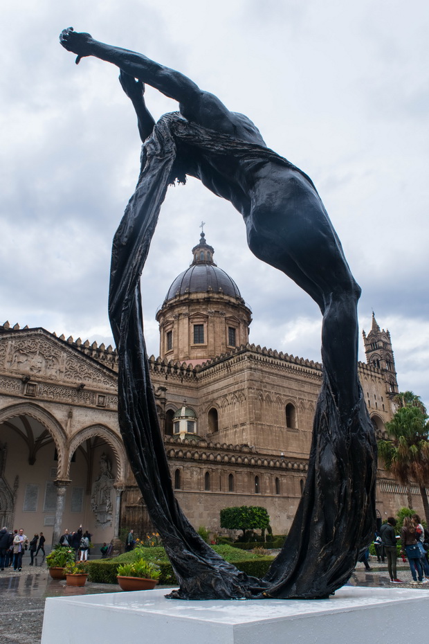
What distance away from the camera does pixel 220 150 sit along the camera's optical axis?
10.6 feet

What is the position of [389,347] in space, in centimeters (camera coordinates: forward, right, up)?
(4984, 1704, -246)

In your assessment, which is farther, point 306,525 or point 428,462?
point 428,462

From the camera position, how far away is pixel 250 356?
107 ft

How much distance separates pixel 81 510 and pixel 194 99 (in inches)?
919

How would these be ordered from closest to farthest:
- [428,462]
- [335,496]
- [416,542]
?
[335,496] → [416,542] → [428,462]

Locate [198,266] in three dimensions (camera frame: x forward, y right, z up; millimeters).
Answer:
(44094, -1343, 4805)

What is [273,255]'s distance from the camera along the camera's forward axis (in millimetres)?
3105

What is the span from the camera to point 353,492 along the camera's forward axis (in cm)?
256

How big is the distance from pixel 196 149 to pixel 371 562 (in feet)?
53.0

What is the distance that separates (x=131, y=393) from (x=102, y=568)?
9.34m

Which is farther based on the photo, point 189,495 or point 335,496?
point 189,495

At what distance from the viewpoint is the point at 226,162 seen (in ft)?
10.7

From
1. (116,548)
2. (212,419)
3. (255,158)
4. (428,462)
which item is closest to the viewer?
(255,158)

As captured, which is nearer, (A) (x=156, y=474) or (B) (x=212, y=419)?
(A) (x=156, y=474)

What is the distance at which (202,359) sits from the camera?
38781 millimetres

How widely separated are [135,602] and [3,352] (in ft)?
61.8

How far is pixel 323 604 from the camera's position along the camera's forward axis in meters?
2.03

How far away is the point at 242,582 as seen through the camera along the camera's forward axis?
8.40 feet

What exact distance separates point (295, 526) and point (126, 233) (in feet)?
6.29

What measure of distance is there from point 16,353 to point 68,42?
18.0 m

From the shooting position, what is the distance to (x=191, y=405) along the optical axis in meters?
35.6

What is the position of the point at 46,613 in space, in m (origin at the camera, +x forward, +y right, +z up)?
(2.26, -0.74, -1.29)
